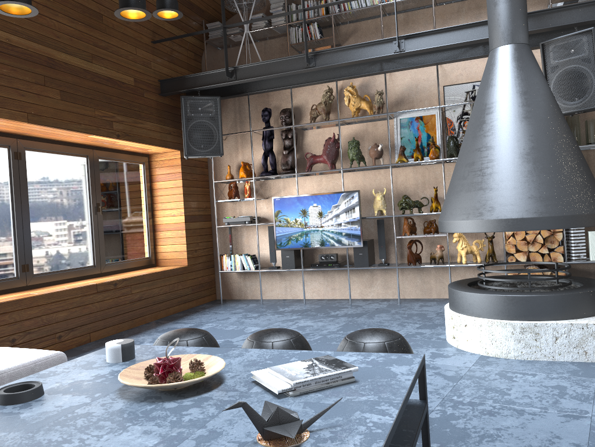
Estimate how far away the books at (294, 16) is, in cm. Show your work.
Opposite edges: (294, 3), (296, 25)
Physical size ≈ 27.6 cm
Size in pixels = √((296 - 294)² + (25 - 3)²) = 22 px
Focal length ≈ 520 px
Distance = focal length · physical size / size in pixels = 520 · 27.6 / 22 = 652.4 cm
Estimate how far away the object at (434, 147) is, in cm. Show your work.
Opposite edges: (433, 136), (434, 159)
Physical size ≈ 25.2 cm
Size in pixels = √((434 - 433)² + (159 - 136)²) = 23 px
Distance = focal length · physical size / size in pixels = 520 · 25.2 / 23 = 569.7 cm
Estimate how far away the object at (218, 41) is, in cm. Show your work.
Opposite edges: (207, 43), (230, 41)
Physical size ≈ 29.2 cm
Size in pixels = √((230 - 207)² + (43 - 41)²) = 23 px
Distance = focal length · physical size / size in pixels = 520 · 29.2 / 23 = 660.2 cm
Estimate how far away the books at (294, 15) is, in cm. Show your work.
Opposite edges: (293, 3), (295, 26)
Physical size ≈ 27.8 cm
Size in pixels = √((295 - 293)² + (26 - 3)²) = 23 px
Distance = focal length · physical size / size in pixels = 520 · 27.8 / 23 = 628.5 cm
